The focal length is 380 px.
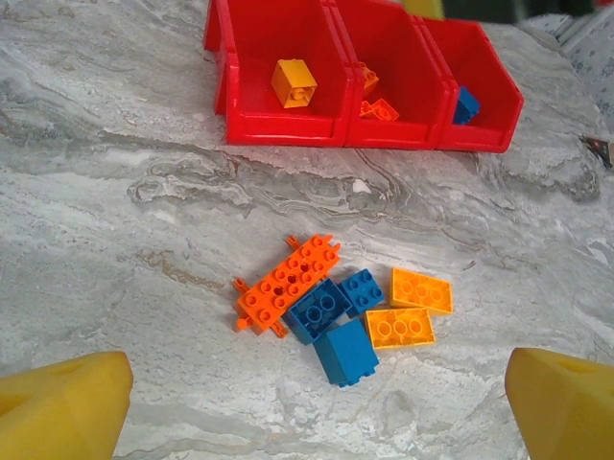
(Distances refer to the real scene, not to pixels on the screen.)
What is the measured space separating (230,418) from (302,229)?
0.17 metres

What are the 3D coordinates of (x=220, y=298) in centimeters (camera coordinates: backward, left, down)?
(-29.9, 7.3, 5.4)

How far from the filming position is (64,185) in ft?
0.96

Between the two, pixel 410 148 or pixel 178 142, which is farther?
pixel 410 148

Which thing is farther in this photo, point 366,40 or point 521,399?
point 366,40

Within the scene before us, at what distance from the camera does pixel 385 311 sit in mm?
324

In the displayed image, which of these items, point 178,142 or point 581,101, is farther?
point 581,101

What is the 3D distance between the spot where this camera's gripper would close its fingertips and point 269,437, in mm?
212

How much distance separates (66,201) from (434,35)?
0.47m

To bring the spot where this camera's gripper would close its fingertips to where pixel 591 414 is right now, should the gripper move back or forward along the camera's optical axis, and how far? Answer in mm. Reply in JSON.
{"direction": "back", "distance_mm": 27}

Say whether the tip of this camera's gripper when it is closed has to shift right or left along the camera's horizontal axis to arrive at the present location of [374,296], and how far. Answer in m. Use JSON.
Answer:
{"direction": "right", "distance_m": 0.053}

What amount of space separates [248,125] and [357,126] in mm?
111

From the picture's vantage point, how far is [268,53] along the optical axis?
44.1 cm

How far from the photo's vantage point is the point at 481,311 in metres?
0.39

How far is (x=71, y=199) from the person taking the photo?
0.954 ft

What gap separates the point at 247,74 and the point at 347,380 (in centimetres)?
33.0

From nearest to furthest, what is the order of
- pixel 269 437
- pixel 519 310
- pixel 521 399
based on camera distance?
1. pixel 521 399
2. pixel 269 437
3. pixel 519 310

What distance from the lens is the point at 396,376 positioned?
0.33 meters

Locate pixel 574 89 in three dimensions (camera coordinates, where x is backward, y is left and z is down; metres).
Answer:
(-0.712, -0.503, -0.271)

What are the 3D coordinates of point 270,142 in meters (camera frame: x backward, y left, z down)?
(-0.355, 0.039, -0.083)

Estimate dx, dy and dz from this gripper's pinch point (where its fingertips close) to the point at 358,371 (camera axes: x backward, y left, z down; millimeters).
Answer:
(-189, -34, 71)

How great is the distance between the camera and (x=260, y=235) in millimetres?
337

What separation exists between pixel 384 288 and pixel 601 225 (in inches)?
15.76

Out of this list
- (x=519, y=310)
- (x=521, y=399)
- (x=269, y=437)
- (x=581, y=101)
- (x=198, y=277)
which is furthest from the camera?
(x=581, y=101)

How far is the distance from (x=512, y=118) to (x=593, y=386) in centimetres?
47.4

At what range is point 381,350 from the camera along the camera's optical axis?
330mm

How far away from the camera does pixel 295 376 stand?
294mm
